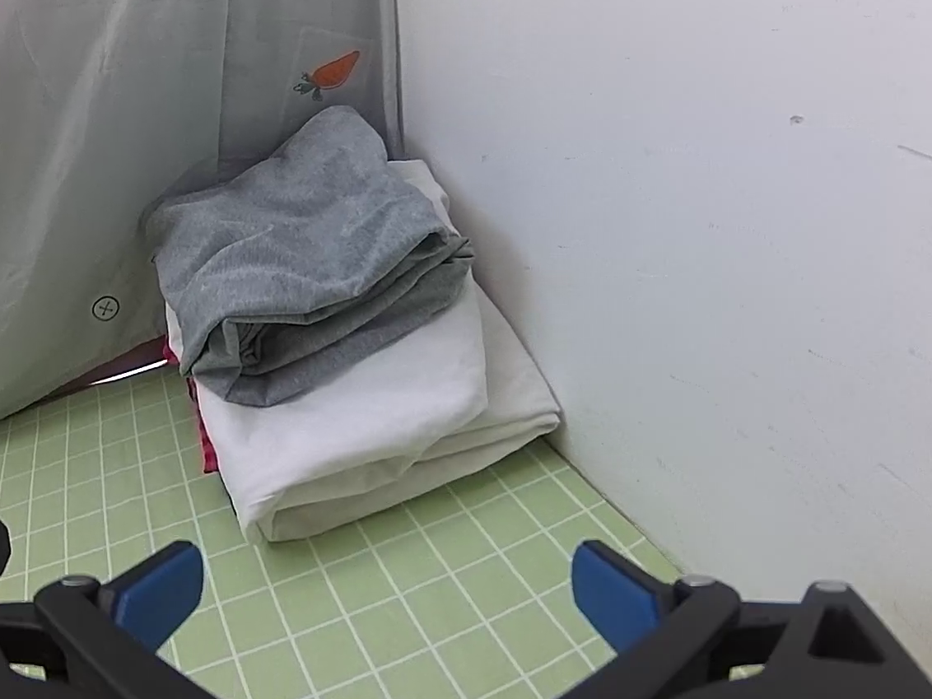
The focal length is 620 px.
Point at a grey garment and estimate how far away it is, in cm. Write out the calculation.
Location: (290, 271)
Endpoints: (180, 328), (418, 191)
Apparent size = sqrt((418 - 180)**2 + (328 - 191)**2) = 275 px
Real size ~ 20.0 cm
Depth = focal length * real size / apparent size = 620 * 20.0 / 275 = 45.1 cm
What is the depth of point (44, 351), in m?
0.56
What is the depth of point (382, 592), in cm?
39.4
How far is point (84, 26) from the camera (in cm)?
39.4
